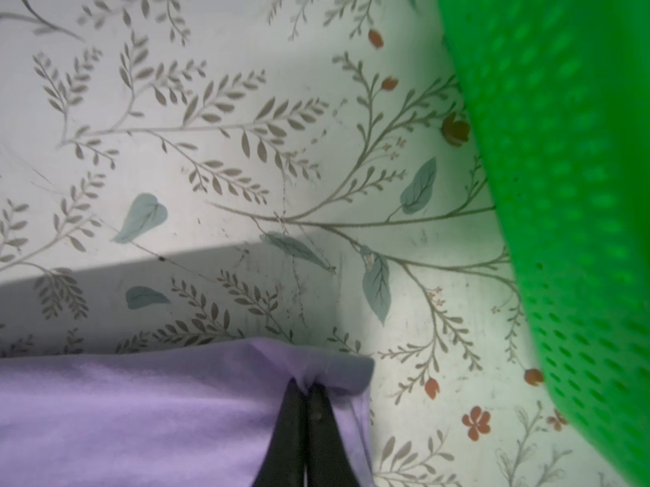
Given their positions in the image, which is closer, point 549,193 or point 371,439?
point 549,193

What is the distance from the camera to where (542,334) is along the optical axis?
0.137 meters

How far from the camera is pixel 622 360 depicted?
0.314 ft

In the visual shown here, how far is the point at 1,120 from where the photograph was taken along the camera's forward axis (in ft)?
0.423

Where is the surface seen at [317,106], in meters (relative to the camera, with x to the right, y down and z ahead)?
(-0.005, -0.068, 0.143)

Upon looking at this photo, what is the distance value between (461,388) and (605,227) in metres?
0.106

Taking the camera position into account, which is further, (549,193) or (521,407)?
(521,407)

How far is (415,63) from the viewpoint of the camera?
147mm

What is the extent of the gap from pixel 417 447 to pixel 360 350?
6.0 centimetres

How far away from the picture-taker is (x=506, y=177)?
0.127 meters

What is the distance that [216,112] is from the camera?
13.9 cm

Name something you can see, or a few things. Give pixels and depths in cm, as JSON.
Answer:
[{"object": "green basket", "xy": [607, 211], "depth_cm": 8.3}]

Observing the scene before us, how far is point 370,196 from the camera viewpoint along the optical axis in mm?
148

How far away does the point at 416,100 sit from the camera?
14.8 centimetres

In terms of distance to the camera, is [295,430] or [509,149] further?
[509,149]

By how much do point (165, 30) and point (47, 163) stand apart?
90 millimetres

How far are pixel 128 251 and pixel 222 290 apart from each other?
53mm

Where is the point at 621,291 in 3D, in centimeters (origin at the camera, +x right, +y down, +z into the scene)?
(8.7, 1.3, 8.7)
